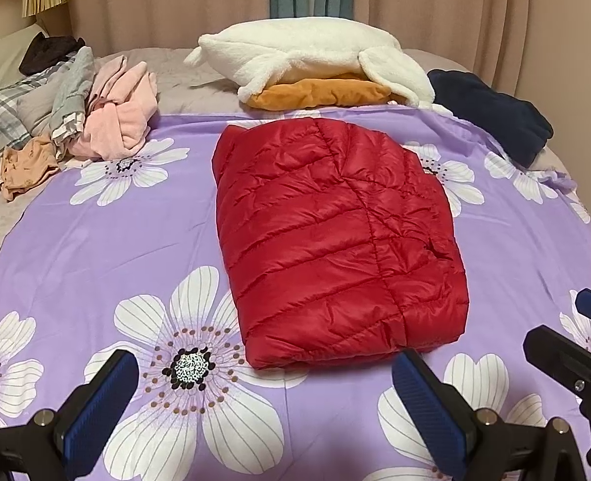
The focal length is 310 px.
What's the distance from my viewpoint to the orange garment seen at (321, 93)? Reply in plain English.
The range from the camera to the orange garment seen at (321, 93) is 58.3 cm.
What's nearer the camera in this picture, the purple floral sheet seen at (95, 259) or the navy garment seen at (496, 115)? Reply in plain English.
Of the purple floral sheet seen at (95, 259) and the navy garment seen at (496, 115), nearest the camera position is the purple floral sheet.
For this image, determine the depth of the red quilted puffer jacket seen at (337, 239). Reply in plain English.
The range from the camera to the red quilted puffer jacket seen at (337, 239) is 24.9 cm.
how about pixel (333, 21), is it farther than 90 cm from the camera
no
